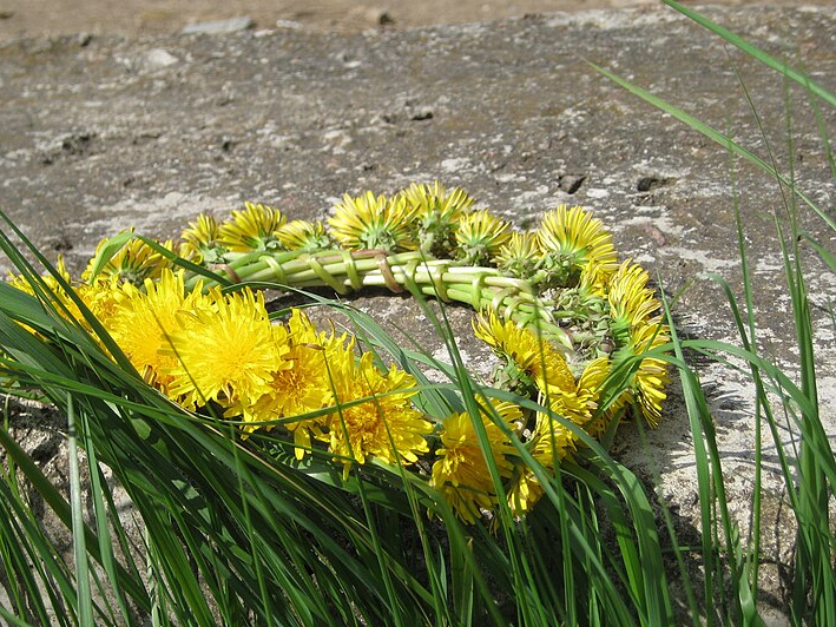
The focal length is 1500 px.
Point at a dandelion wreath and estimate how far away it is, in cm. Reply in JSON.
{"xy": [369, 403], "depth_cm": 45.9}
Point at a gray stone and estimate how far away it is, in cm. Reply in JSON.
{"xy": [219, 26], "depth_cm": 101.3}
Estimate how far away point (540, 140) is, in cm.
72.4
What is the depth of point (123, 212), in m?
0.70
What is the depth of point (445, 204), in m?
0.58
